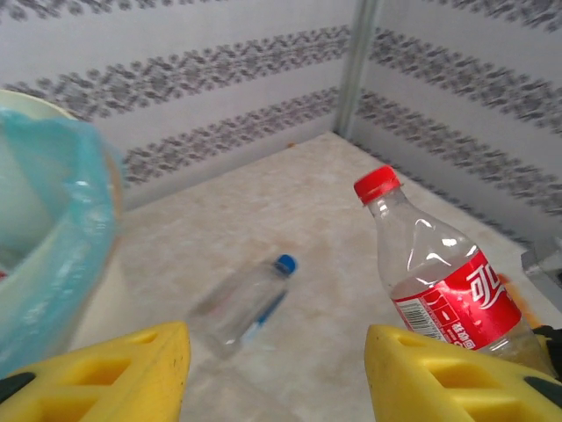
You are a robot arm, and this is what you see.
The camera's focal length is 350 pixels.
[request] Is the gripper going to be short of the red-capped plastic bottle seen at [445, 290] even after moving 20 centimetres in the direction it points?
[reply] no
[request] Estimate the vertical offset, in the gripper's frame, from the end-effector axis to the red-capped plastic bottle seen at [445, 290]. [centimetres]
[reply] Shift 6 centimetres down.
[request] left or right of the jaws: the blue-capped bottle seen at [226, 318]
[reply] Looks like left.
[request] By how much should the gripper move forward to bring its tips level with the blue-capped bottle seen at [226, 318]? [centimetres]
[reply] 27 centimetres more.
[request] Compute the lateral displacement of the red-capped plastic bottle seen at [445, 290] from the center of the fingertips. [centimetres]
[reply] 10 centimetres right, approximately.
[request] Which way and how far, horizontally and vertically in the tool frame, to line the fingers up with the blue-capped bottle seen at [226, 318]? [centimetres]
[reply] Go 6 centimetres left and 24 centimetres down.
